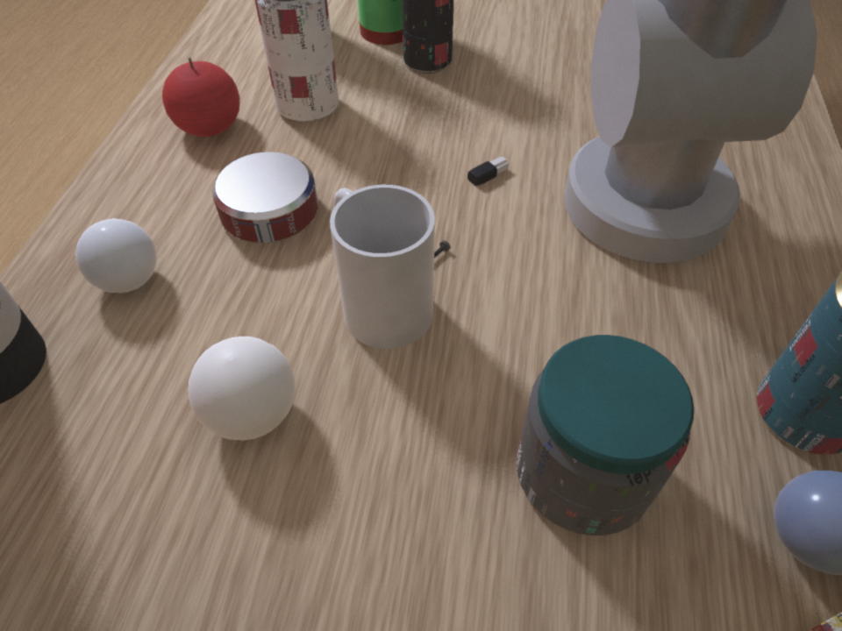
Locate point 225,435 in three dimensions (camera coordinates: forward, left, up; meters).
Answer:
(0.412, 0.121, -0.074)

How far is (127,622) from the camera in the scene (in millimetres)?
374

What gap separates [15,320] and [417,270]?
27.4cm

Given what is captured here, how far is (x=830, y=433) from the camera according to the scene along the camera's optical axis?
0.412m

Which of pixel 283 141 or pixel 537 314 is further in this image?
pixel 283 141

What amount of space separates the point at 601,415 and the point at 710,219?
25.8cm

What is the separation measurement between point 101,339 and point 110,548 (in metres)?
0.165

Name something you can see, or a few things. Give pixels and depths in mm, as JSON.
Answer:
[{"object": "plug", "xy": [487, 171], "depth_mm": 599}]

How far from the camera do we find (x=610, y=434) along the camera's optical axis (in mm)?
340

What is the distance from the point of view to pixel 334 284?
0.531 metres

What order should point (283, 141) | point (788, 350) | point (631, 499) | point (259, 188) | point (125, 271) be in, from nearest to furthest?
1. point (631, 499)
2. point (788, 350)
3. point (125, 271)
4. point (259, 188)
5. point (283, 141)

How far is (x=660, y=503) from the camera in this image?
416 millimetres

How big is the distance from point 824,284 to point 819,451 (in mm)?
163

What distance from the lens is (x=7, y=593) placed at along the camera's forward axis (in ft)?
1.259

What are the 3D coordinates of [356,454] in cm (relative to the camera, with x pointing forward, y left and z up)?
(43.8, 4.2, -9.1)

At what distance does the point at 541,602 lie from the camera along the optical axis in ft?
1.245

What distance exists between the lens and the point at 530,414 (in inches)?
14.59

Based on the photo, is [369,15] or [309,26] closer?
[309,26]
